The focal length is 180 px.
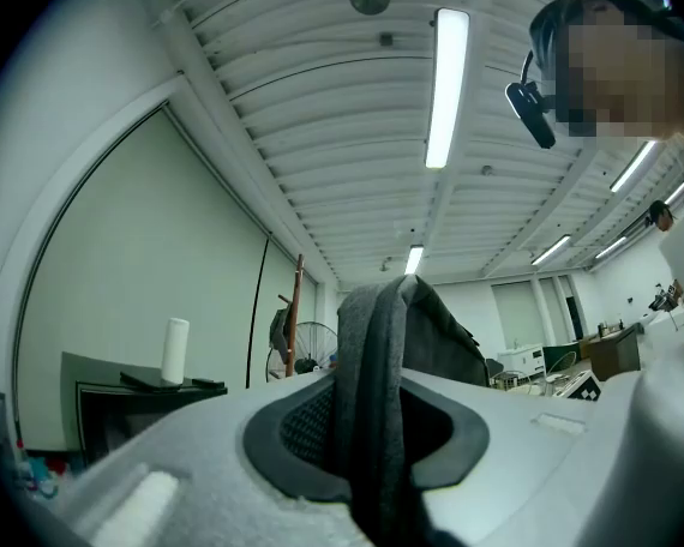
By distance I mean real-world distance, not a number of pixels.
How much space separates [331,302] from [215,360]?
9.492 ft

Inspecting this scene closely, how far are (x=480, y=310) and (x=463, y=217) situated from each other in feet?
8.67

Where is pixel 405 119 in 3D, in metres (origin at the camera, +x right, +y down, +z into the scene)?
(0.513, -1.343, 1.243)

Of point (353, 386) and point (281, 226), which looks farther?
point (281, 226)

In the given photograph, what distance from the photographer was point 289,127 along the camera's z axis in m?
1.38

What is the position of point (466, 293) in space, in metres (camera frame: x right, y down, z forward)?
(3.042, 0.473, 3.854)

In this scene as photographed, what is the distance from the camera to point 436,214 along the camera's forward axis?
2134mm

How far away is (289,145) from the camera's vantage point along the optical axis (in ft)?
5.08

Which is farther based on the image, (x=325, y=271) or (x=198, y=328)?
(x=325, y=271)

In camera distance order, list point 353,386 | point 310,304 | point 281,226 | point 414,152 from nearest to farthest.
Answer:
1. point 353,386
2. point 414,152
3. point 281,226
4. point 310,304

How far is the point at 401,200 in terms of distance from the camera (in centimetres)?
214.1

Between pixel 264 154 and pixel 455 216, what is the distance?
256.0cm

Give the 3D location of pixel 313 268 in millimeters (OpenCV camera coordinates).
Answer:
(-507, -99, 3247)

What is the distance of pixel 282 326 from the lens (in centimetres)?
85.7

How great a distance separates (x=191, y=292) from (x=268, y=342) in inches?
42.70

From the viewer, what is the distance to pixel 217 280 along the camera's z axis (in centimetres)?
143.3

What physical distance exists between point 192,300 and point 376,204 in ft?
7.14

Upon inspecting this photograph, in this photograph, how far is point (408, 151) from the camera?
5.028 ft

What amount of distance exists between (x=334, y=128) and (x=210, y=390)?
6.251ft

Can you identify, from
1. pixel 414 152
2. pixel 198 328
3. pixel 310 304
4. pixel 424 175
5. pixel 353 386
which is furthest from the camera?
pixel 310 304

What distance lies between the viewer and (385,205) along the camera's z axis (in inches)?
87.96

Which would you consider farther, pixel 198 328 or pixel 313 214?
pixel 313 214

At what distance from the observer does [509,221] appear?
7.267 feet
